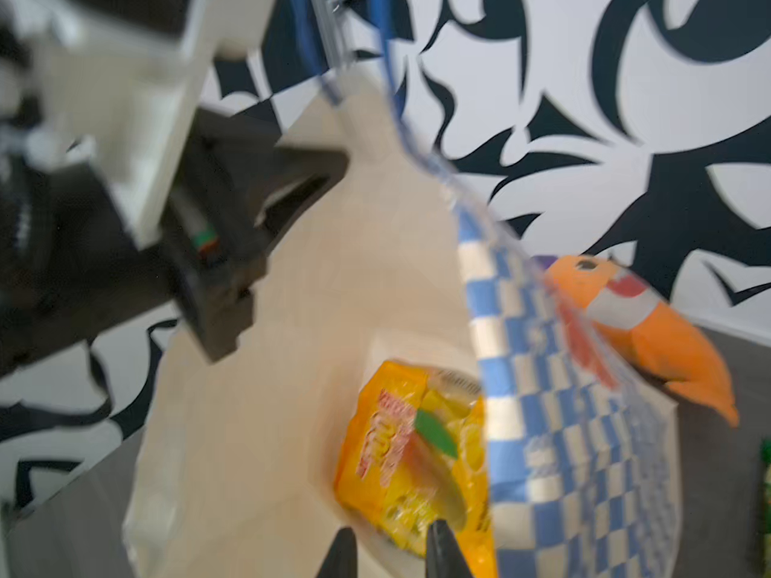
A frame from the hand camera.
(1) Camera distance of the orange plush toy, in meters?
Solution: It's roughly 0.409 metres from the lens.
(2) Do I correct left or right to get aligned with the orange plush toy?
Solution: I'm going with right.
(3) Do you need to move left to be aligned with the yellow packet @ (412,462)? True or false?
Solution: false
